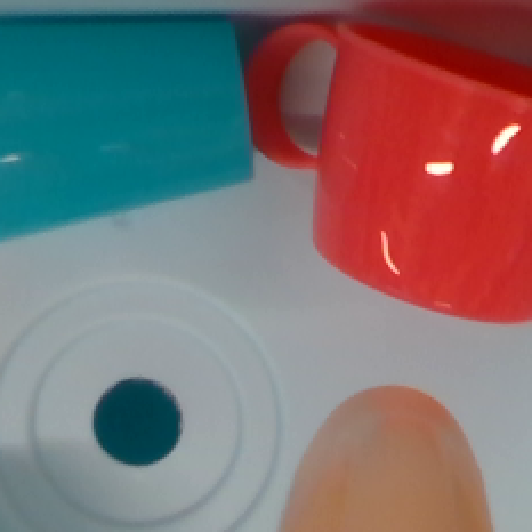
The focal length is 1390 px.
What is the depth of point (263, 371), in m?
0.282
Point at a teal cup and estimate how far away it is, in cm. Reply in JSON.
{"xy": [65, 119], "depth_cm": 24.1}
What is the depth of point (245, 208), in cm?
27.8
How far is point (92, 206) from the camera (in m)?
0.250
